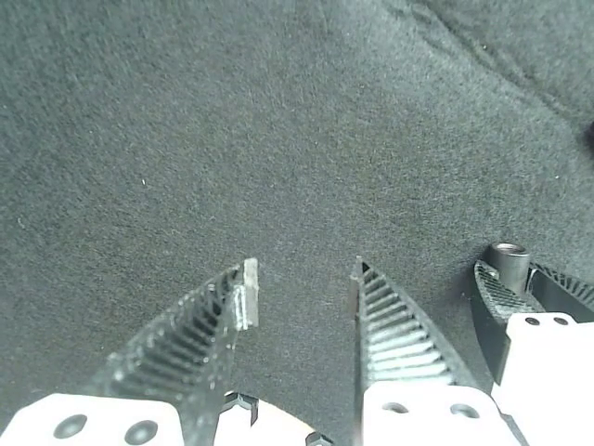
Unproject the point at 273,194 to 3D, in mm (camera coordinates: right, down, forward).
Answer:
(-7, -10, 194)

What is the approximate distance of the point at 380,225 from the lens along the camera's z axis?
199 millimetres

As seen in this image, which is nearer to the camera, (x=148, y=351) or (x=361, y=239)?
(x=148, y=351)

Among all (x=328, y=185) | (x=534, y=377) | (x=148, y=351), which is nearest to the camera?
(x=148, y=351)

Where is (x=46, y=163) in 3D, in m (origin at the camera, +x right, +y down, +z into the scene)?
(-0.108, -0.024, 0.189)

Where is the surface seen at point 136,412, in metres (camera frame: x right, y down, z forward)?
(-0.025, 0.032, 0.070)

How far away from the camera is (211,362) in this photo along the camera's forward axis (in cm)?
9.1

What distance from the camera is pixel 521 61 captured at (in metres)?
0.180

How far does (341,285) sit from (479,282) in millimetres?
62

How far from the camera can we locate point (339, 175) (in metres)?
0.192

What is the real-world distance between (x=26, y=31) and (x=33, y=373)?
0.166 metres

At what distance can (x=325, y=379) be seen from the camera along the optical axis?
22.1cm

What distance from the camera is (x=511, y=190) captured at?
0.196 m

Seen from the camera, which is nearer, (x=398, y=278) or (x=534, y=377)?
(x=534, y=377)

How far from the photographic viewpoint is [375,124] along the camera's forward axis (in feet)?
0.609

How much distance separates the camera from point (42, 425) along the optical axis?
0.068m

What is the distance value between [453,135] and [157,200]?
0.137 meters

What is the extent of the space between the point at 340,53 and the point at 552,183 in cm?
11.5

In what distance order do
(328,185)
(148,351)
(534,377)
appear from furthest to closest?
1. (328,185)
2. (534,377)
3. (148,351)

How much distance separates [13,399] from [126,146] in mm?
153

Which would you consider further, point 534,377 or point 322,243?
point 322,243

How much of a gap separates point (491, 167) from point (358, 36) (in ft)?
0.274

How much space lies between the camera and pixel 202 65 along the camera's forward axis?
0.178 m
